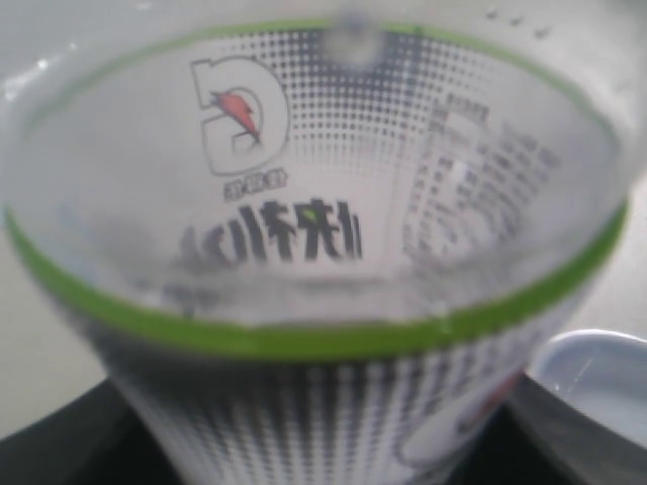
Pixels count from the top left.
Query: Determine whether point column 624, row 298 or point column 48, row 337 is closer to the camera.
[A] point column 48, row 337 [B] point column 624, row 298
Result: B
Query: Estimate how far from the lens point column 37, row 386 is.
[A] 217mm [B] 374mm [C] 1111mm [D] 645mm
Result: A
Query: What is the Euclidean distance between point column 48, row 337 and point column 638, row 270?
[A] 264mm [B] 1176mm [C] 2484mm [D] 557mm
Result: A
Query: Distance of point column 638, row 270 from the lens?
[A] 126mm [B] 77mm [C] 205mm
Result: C
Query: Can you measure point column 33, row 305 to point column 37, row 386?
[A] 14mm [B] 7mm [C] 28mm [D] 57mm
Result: D
